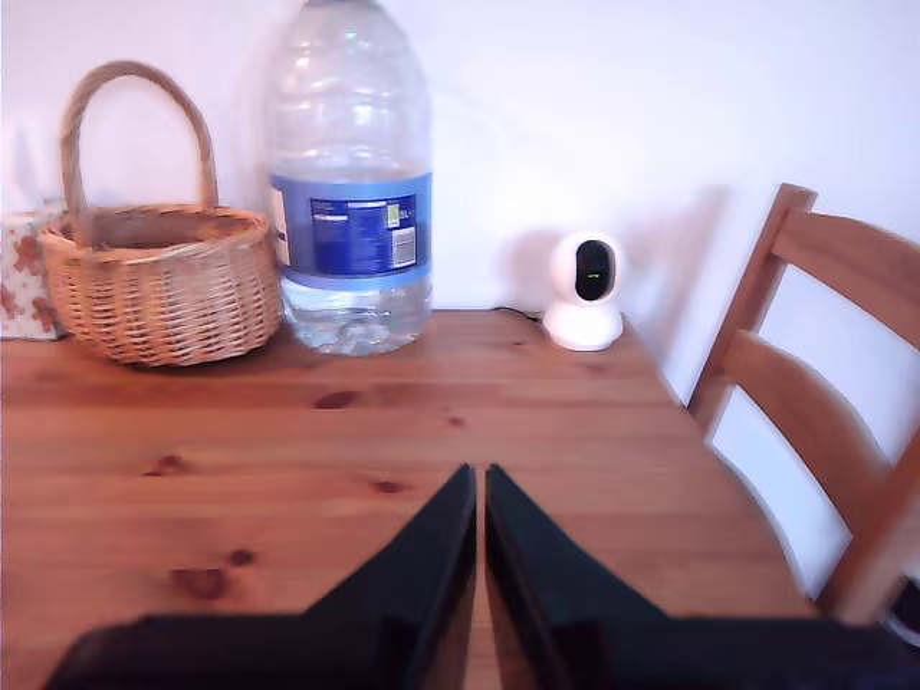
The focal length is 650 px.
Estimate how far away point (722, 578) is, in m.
0.39
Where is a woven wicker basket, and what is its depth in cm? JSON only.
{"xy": [158, 286], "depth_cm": 56.1}
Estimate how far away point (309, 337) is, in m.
0.65
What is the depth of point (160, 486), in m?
0.46
